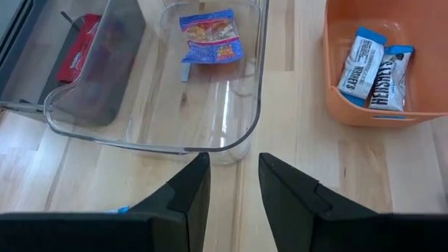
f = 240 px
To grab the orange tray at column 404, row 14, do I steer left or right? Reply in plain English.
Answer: In the photo, the orange tray is found to the right of the gripper.
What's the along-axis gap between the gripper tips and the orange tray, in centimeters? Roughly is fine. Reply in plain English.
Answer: The remaining forward travel before the fingers are even with the orange tray is 19 centimeters.
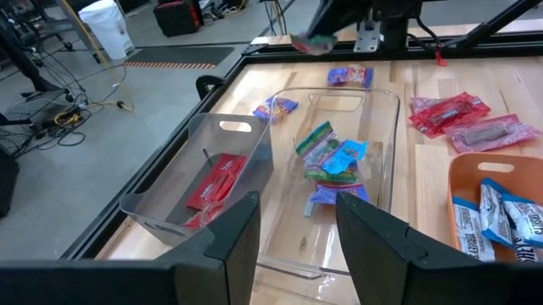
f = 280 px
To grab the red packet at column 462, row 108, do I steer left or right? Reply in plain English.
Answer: In the photo, the red packet at column 462, row 108 is found to the right of the gripper.
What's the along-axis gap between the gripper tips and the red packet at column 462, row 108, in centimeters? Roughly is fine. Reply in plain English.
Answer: The remaining forward travel before the fingers are even with the red packet at column 462, row 108 is 34 centimeters.
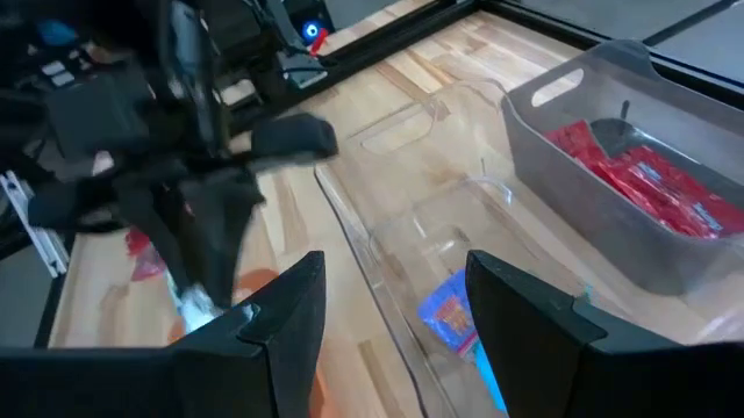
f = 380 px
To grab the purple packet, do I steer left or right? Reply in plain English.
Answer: In the photo, the purple packet is found to the right of the gripper.
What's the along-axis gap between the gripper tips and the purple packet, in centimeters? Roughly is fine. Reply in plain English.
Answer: The remaining forward travel before the fingers are even with the purple packet is 14 centimeters.
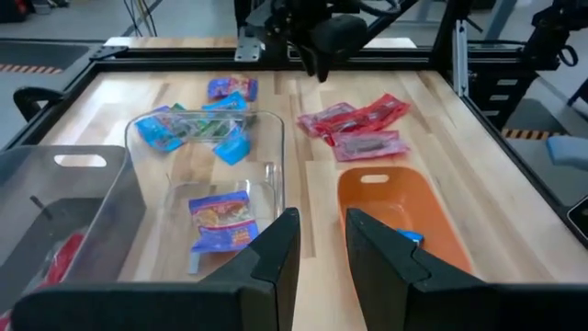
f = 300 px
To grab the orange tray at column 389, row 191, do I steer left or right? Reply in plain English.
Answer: In the photo, the orange tray is found to the right of the gripper.
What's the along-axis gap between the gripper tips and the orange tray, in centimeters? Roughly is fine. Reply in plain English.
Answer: The remaining forward travel before the fingers are even with the orange tray is 24 centimeters.
